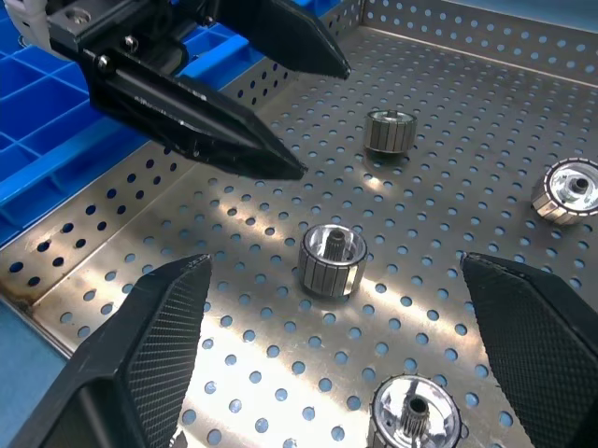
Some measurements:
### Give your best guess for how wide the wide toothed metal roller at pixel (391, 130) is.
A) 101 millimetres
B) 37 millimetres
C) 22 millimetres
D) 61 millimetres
B

